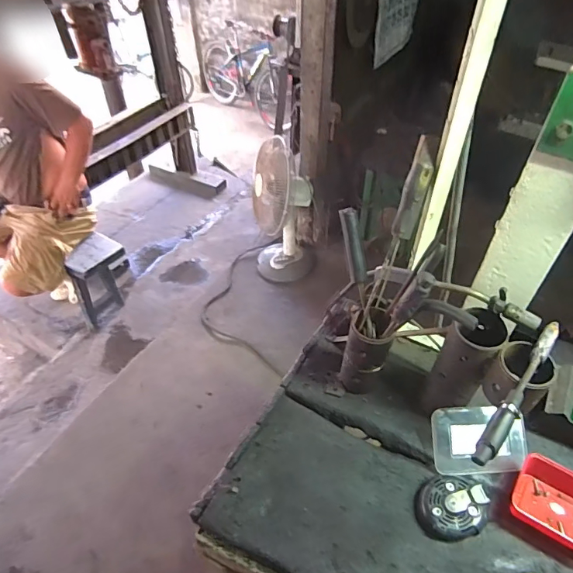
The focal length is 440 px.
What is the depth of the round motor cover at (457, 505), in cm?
74.9
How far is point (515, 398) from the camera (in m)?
0.62
